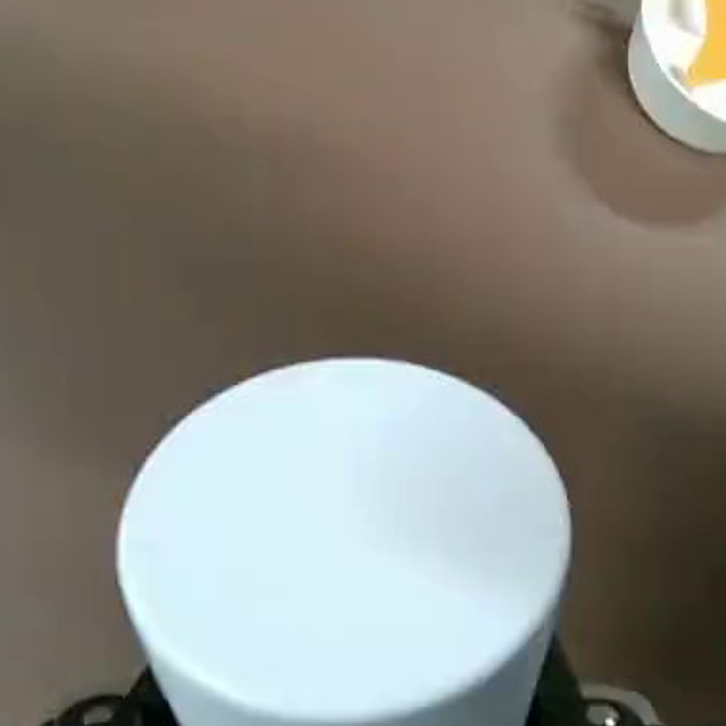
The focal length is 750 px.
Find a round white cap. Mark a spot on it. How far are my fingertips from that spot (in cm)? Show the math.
Where the fingertips would meet: at (370, 637), depth ~ 15.6 cm
Round white cap: at (343, 543), depth ~ 9.1 cm
Forward = object depth - fingertip depth = 9.1 - 15.6 = -6.5 cm
Right of the fingertips ~ 0.0 cm
Down from the fingertips ~ -3.3 cm
Straight-line distance = sqrt(forward**2 + right**2 + down**2) = sqrt((-6.5)**2 + 0.0**2 + (-3.3)**2) = 7.3 cm
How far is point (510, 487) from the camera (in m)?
0.097
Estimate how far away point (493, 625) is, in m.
0.085
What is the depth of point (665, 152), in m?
0.405
